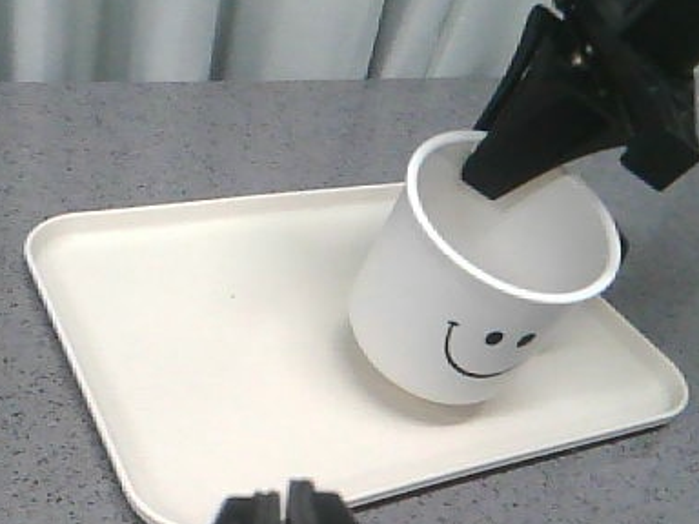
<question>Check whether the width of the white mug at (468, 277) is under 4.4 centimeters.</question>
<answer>no</answer>
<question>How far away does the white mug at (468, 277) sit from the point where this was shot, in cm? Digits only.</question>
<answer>34.3</answer>
